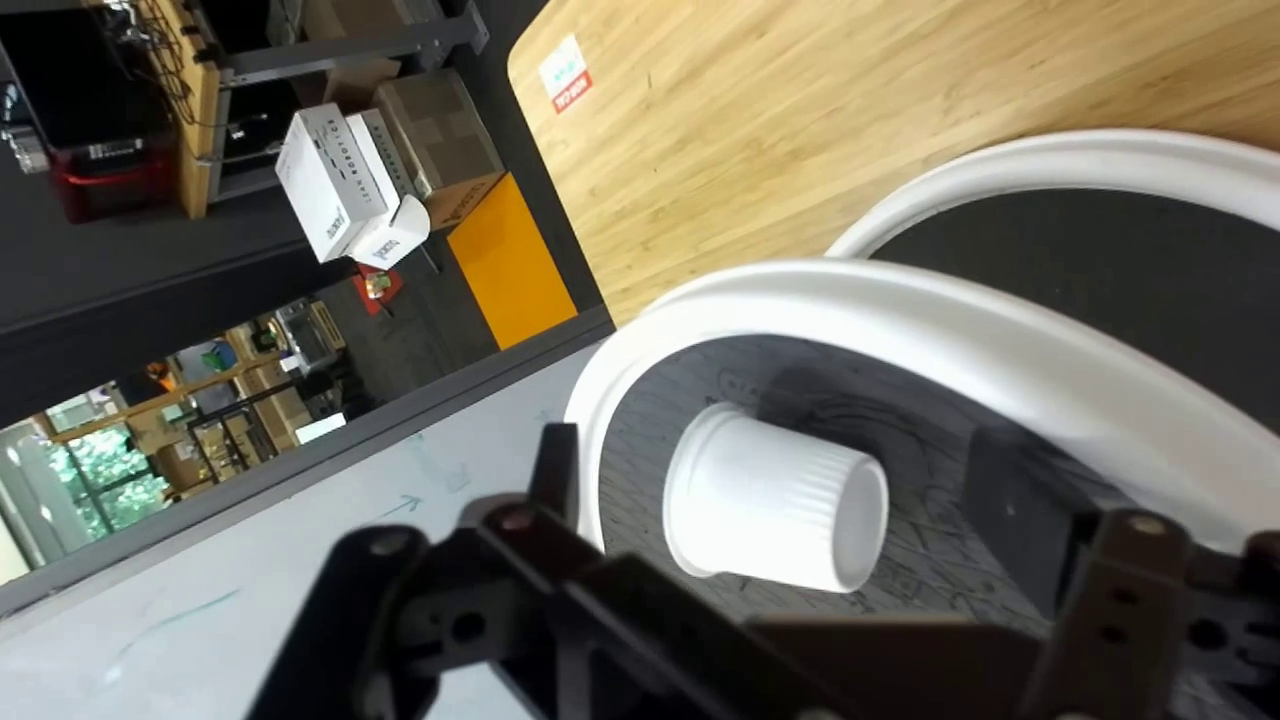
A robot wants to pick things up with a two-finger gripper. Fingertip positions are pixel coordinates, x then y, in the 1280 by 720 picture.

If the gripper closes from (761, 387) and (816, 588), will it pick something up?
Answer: Yes

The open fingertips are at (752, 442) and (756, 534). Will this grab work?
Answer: No

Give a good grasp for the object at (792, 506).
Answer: [[743, 364], [763, 594]]

